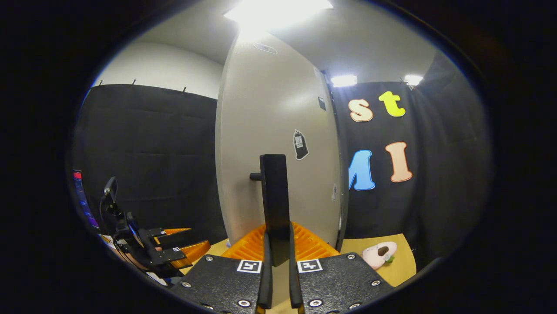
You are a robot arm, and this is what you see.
For this image, determine the depth of the surface at (308, 145). Use mm. Digits only. -> 257
Let me check the distance from the surface at (371, 198) to the surface at (338, 85). Use mm. Digits only. -> 1117
Between the surface at (327, 246) and the surface at (371, 198), which is further from where the shot was taken? -> surface at (371, 198)
From where the camera sits, does the surface at (338, 85) lie nearer than the surface at (248, 117)? Yes or no? -> no
Of the surface at (320, 190) and the surface at (246, 240), which one is farther from the camera? -> surface at (320, 190)
